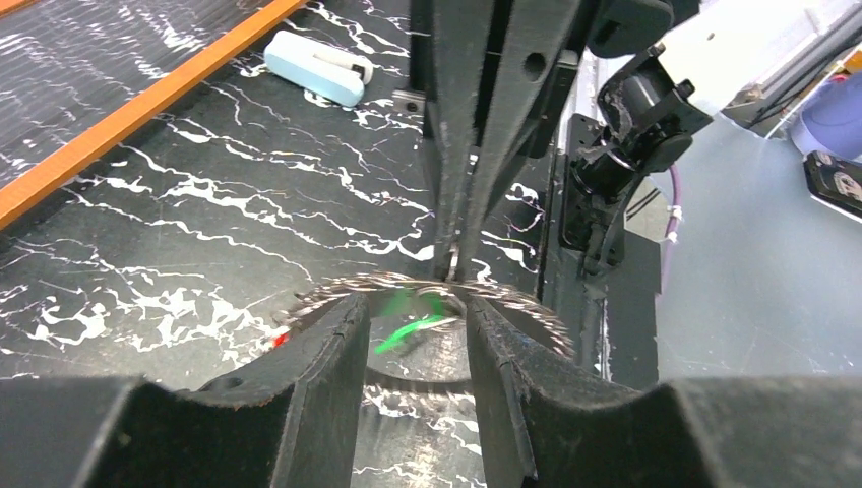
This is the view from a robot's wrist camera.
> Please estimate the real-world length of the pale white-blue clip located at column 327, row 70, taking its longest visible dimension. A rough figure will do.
About 10 centimeters
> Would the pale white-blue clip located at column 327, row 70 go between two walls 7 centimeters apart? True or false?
True
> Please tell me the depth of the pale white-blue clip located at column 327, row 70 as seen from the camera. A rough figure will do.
About 44 centimeters
